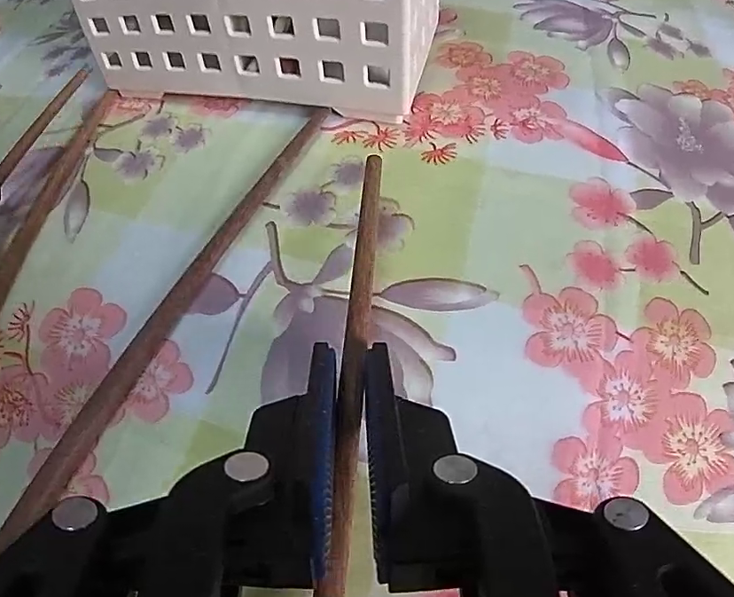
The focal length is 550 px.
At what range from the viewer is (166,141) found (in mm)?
205

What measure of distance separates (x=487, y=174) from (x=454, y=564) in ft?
0.472

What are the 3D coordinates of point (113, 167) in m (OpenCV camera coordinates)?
(-0.102, -0.051, 0.199)

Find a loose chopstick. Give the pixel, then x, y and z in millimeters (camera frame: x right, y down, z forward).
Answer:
(167, 316), at (-59, 6, 155)

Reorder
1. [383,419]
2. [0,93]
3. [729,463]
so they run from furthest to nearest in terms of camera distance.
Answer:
[0,93] → [729,463] → [383,419]

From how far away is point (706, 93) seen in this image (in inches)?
8.30

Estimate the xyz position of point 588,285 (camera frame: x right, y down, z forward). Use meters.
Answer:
(0.068, -0.003, 0.160)

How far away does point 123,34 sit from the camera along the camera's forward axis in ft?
0.620

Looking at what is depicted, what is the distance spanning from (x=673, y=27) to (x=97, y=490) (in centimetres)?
33.8

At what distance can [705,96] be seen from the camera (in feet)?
0.689

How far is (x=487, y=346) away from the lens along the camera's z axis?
0.497 feet

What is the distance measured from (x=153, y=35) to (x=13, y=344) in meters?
0.130

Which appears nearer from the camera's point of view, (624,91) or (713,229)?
(713,229)

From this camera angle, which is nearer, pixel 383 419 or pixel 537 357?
pixel 383 419

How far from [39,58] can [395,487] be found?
0.311 m

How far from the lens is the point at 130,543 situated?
0.071 m

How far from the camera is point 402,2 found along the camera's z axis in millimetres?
154

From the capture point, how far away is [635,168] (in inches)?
7.30
